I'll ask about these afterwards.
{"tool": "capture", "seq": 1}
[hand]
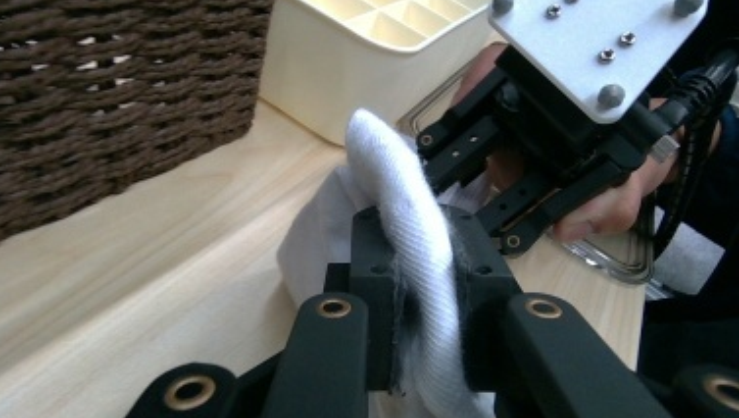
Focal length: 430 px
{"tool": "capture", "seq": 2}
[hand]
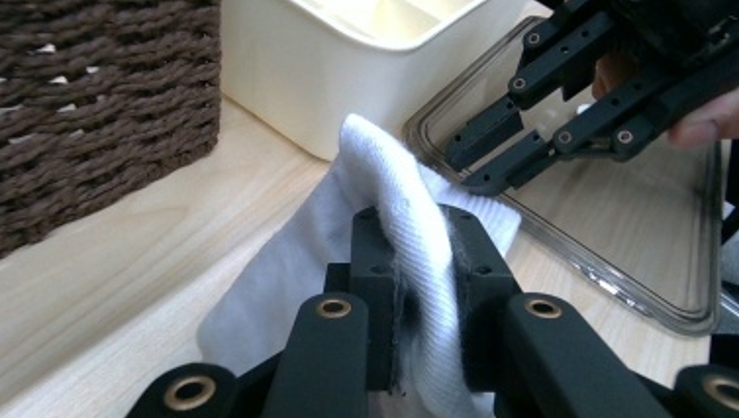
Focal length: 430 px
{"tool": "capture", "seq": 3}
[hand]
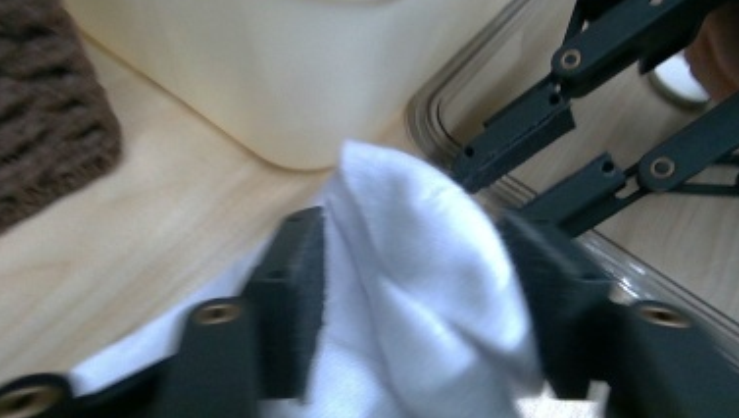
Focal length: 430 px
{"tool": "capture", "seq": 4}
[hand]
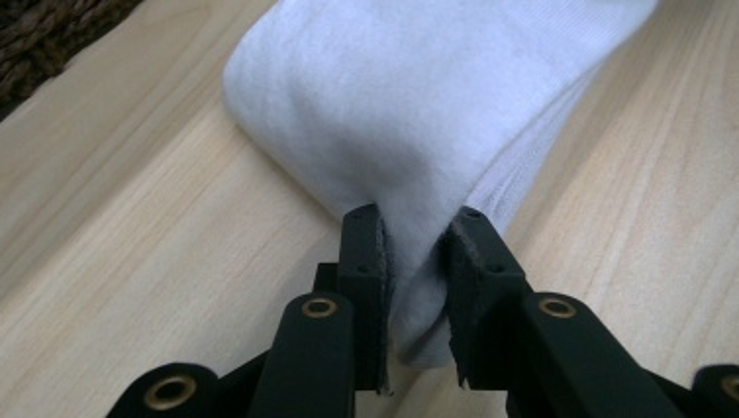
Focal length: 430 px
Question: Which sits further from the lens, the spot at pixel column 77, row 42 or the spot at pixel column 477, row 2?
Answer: spot at pixel column 77, row 42

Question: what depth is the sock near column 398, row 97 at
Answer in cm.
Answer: 9.4

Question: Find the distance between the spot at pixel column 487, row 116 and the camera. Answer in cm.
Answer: 8.3

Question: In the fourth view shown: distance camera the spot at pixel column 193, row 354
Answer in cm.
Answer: 10.9

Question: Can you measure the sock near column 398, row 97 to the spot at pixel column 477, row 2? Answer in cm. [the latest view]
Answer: 3.9

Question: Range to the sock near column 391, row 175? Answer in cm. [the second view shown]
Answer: 9.7

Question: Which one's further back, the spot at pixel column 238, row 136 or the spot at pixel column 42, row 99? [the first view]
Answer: spot at pixel column 238, row 136

